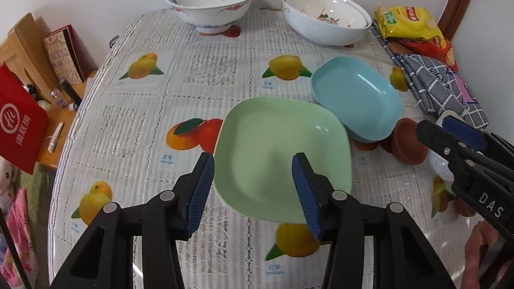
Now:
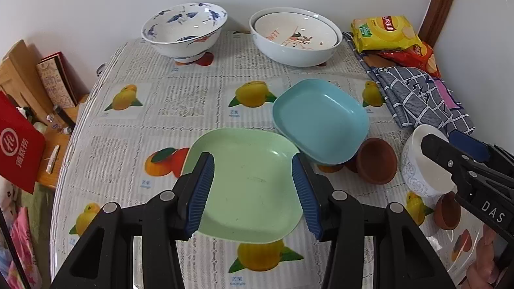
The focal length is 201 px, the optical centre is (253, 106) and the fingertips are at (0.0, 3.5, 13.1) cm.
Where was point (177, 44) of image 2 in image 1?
[206, 10]
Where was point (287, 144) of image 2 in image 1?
[328, 117]
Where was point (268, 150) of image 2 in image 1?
[307, 123]
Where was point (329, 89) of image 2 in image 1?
[362, 68]
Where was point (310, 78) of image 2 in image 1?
[343, 55]
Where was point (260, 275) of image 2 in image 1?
[300, 262]
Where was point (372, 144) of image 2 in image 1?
[405, 124]
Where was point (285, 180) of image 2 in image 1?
[327, 155]
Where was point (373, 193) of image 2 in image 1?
[405, 174]
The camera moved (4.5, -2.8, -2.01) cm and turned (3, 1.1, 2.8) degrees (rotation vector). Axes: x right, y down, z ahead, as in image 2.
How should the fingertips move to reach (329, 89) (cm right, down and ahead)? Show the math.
Match in image 1: (362, 68)
Lens distortion: too large to triangulate
Depth: about 33.1 cm
Right of the camera: about 13.3 cm
Down from the camera: about -3.0 cm
From the fingertips = (right, down, depth) - fingertips = (13.3, -3.0, 33.1) - (0.0, 3.5, 13.1) = (13.3, -6.5, 20.0) cm
Between the fingers? no
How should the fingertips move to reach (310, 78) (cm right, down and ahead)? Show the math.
Match in image 1: (343, 55)
Lens distortion: too large to triangulate
Depth: about 33.4 cm
Right of the camera: about 9.8 cm
Down from the camera: about -4.9 cm
From the fingertips = (right, down, depth) - fingertips = (9.8, -4.9, 33.4) - (0.0, 3.5, 13.1) = (9.8, -8.4, 20.3) cm
Between the fingers? no
